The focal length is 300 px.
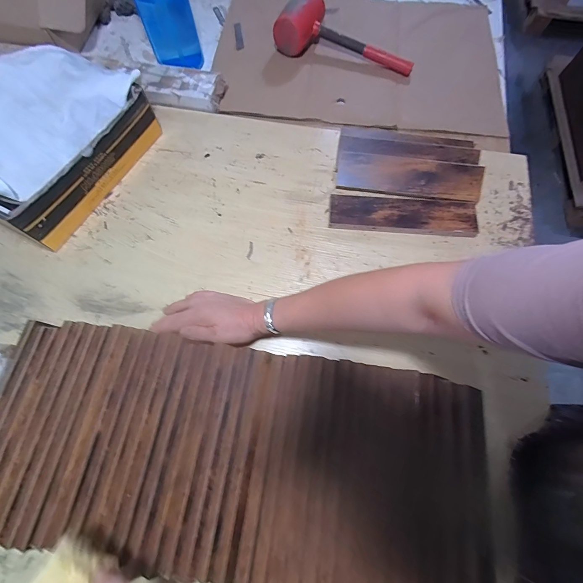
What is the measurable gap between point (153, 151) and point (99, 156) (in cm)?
11.6

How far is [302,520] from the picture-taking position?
0.335 meters

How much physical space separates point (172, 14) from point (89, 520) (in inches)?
33.23

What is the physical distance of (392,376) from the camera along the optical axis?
39.1cm

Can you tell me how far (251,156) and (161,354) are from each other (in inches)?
15.76

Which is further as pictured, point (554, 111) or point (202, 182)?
point (554, 111)

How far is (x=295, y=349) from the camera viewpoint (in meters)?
0.450

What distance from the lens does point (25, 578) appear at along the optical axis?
36.0cm

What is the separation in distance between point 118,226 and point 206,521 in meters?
0.464

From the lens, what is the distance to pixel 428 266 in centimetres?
29.6

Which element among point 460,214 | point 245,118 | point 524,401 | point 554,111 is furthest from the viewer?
point 554,111

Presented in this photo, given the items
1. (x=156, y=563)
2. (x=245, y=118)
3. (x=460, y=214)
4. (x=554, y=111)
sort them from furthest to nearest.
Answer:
(x=554, y=111), (x=245, y=118), (x=460, y=214), (x=156, y=563)

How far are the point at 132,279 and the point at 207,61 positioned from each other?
0.594 meters

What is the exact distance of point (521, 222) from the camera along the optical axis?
0.523 m

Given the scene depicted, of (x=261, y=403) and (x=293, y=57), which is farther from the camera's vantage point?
(x=293, y=57)

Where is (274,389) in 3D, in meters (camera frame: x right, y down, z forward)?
(-0.022, 0.122, 0.379)

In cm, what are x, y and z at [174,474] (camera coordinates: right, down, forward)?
(-13.6, 21.2, 35.0)

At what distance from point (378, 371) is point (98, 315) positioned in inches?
16.76

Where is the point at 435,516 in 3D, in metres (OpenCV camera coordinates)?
(0.167, 0.259, 0.350)

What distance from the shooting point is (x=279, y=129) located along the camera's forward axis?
1.993 ft

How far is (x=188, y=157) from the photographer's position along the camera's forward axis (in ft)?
1.927

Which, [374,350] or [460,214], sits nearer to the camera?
[374,350]

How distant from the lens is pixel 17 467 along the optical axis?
1.147ft
